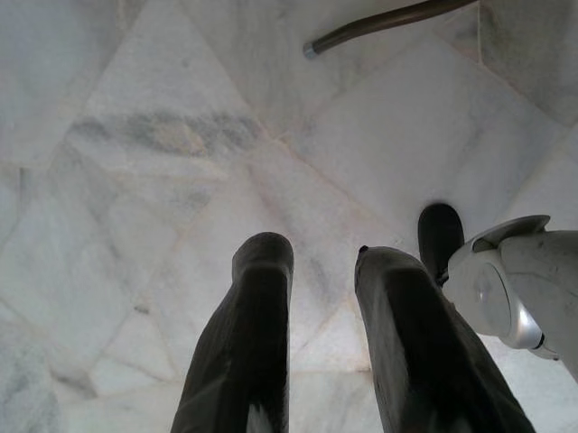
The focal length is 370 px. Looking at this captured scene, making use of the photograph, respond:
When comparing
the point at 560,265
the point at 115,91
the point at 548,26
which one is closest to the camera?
the point at 560,265

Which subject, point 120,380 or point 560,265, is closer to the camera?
point 560,265

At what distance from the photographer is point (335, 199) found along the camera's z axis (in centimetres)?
65.7

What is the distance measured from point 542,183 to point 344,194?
0.320 meters

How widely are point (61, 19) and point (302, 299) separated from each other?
751mm

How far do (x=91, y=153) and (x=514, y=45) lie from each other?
2.626ft

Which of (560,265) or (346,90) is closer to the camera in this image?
(560,265)

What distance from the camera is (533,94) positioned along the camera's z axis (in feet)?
1.910

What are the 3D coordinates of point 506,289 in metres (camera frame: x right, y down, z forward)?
(0.160, 0.055, 0.273)

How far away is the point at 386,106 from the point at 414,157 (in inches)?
3.84

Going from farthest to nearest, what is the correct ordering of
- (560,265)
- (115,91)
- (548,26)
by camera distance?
(115,91), (548,26), (560,265)

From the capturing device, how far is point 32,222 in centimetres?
79.2

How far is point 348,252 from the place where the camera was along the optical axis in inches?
26.06

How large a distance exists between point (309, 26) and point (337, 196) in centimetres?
29.6

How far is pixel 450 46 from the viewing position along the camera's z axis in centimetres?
60.0

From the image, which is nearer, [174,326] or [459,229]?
[459,229]

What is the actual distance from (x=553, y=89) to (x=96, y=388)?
1.044 metres

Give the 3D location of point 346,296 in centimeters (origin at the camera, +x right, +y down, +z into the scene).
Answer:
(9.9, 14.8, 67.2)

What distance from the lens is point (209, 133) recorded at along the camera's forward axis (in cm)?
69.3

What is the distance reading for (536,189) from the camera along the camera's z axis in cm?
59.6

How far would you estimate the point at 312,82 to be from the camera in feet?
2.110

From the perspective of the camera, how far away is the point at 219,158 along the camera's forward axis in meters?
0.693

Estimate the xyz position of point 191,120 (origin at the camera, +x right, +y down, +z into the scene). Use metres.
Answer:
(-0.191, -0.181, 0.697)
